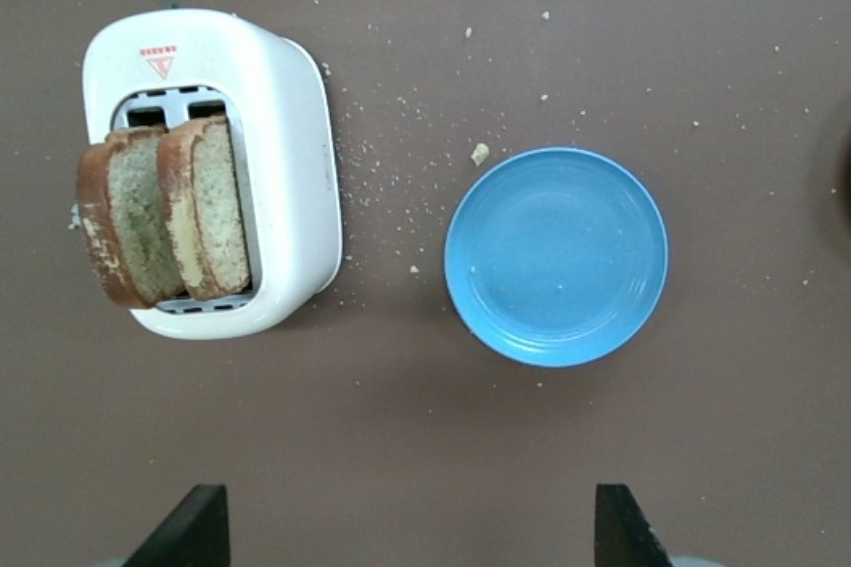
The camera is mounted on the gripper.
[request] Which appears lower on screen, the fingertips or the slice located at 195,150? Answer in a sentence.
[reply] The fingertips are lower in the 2D image.
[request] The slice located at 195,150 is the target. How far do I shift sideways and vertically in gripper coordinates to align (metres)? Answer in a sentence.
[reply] Shift 0.134 meters left and 0.108 meters up.
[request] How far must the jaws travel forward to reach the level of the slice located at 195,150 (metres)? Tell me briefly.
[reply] About 0.194 meters.
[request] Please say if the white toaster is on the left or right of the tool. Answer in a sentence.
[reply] For the white toaster, it's left.
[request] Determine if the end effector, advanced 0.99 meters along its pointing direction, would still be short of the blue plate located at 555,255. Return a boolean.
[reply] false
